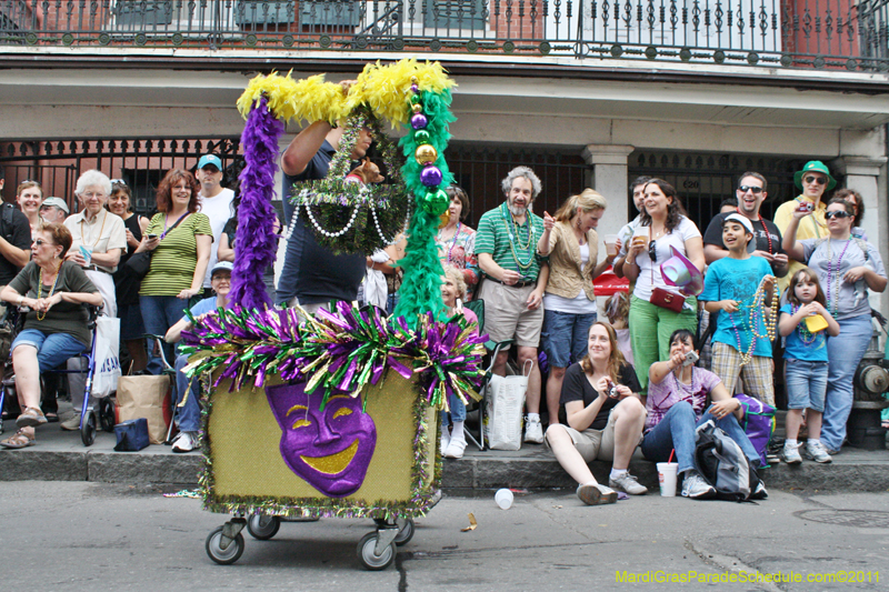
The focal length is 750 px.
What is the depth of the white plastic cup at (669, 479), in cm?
521.1
